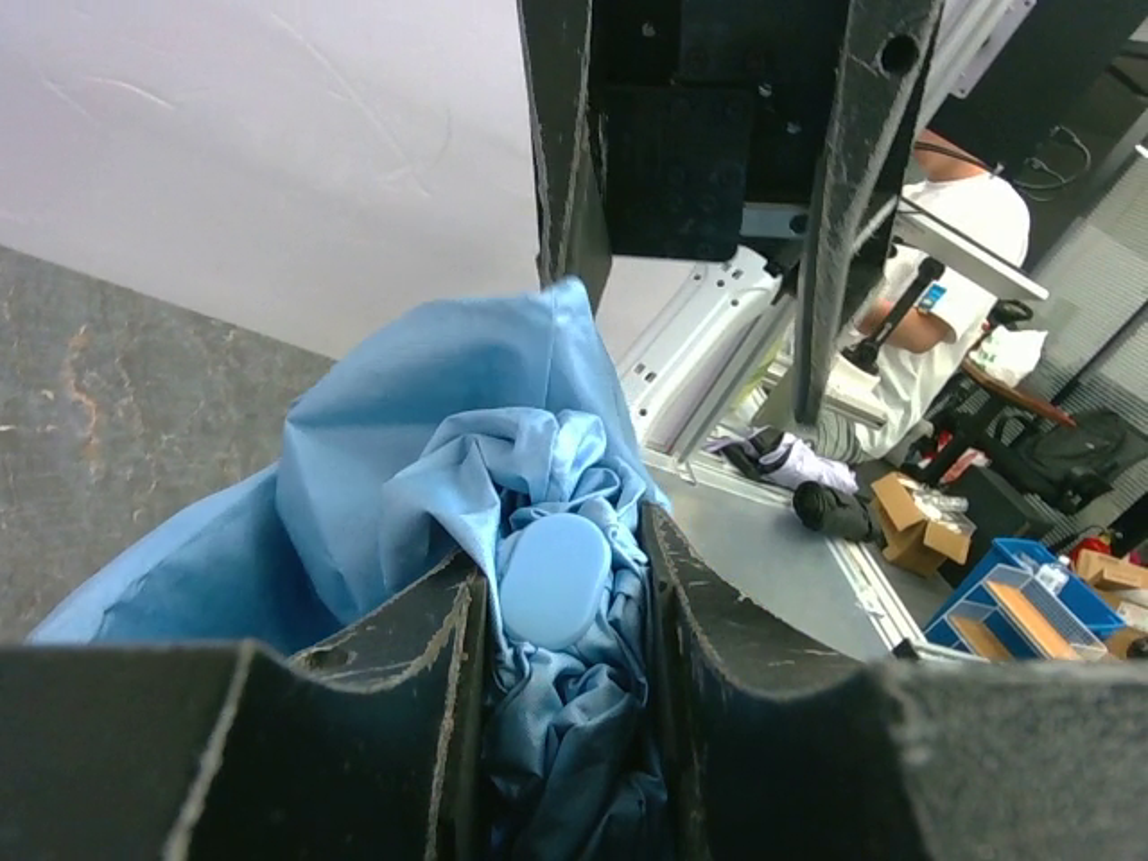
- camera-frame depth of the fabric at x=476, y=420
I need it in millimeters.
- It's roughly 148 millimeters from the lens.
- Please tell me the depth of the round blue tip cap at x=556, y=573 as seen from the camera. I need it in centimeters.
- It's 11.0 centimeters away.
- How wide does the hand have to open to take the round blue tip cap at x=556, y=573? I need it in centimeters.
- Maybe 1.6 centimeters.
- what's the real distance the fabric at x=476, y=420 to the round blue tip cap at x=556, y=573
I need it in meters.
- The distance is about 0.049 meters.
